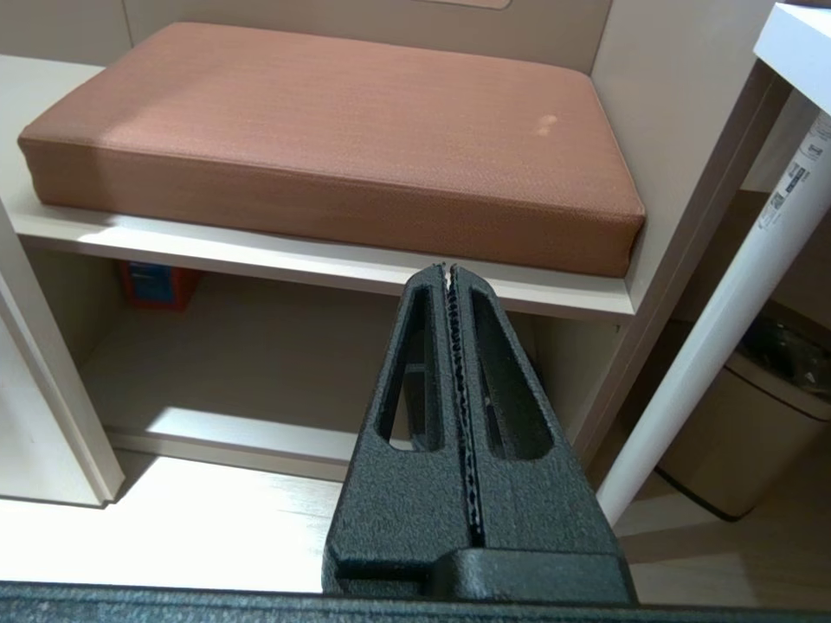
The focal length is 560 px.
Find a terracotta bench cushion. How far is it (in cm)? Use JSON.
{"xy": [356, 122], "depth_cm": 66.8}
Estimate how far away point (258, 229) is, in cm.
64.2
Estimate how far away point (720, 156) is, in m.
0.471
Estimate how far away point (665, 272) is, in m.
0.552
